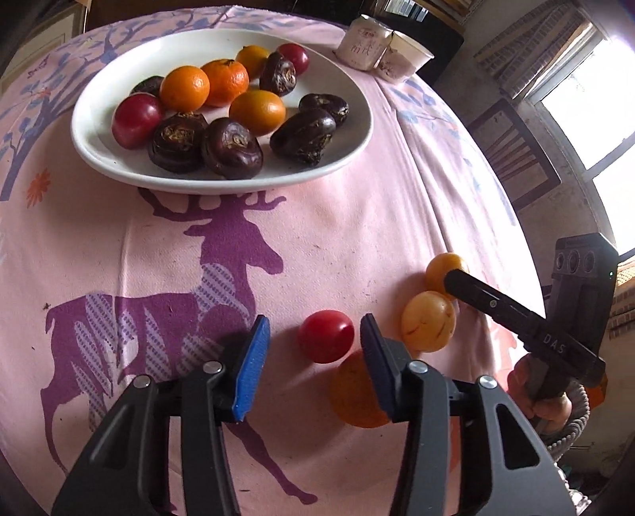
Using a camera-centered coordinate system with x right, y up, z backward, where is the paper cup, in millimetres?
Answer:
(127, 301, -273)
